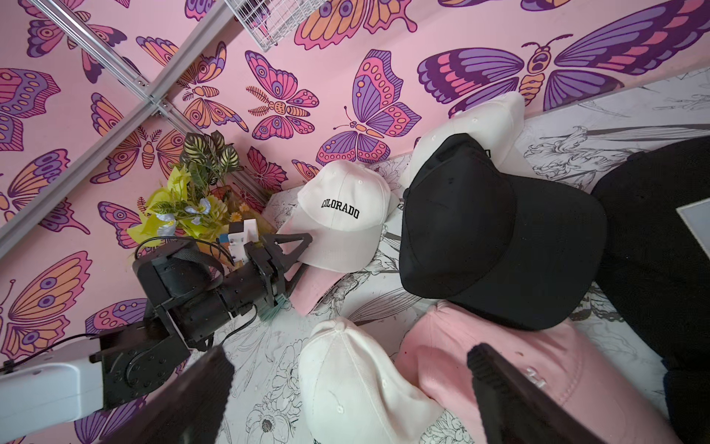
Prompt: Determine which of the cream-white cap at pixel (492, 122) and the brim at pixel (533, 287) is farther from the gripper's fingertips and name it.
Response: The cream-white cap.

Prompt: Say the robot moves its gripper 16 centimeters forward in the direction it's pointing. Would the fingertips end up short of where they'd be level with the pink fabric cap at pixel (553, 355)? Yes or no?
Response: No.

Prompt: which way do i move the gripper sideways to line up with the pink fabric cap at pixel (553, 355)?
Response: Right.

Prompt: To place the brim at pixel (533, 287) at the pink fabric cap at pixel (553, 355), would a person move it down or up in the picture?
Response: Down.

